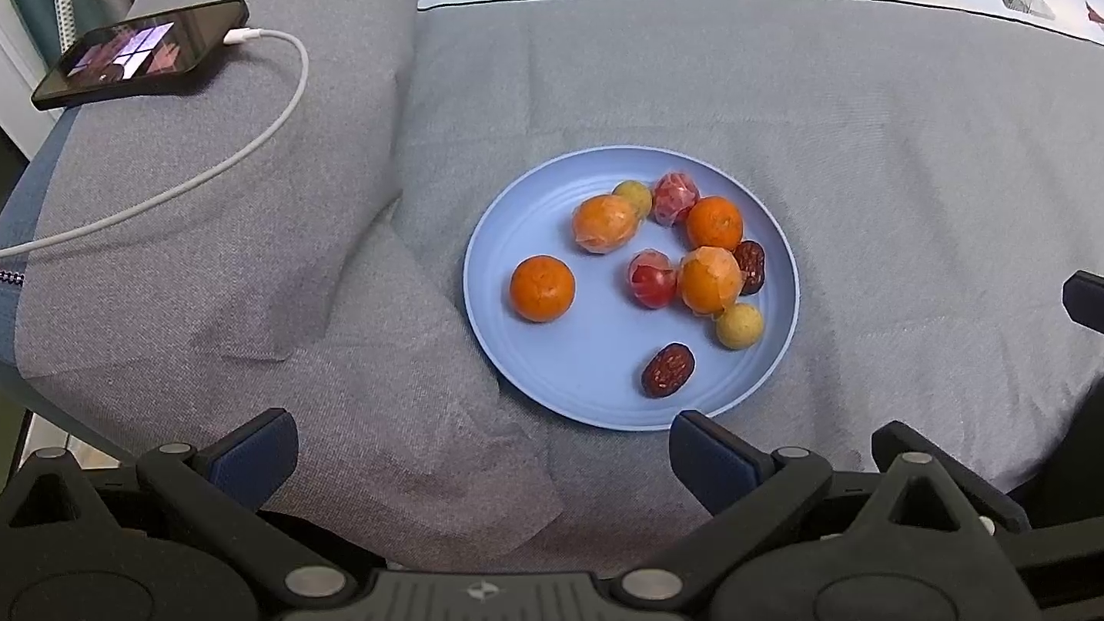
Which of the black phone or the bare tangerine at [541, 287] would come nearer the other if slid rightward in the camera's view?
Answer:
the black phone
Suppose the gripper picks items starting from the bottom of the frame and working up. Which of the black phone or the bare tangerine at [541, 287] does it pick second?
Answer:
the black phone
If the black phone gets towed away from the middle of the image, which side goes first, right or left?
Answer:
left
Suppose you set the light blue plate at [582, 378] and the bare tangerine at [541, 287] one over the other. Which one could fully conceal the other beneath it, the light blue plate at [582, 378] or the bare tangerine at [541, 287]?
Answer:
the light blue plate
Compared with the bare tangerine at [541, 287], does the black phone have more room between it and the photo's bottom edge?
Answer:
yes
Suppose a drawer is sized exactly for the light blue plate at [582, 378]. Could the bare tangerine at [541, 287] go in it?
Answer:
yes
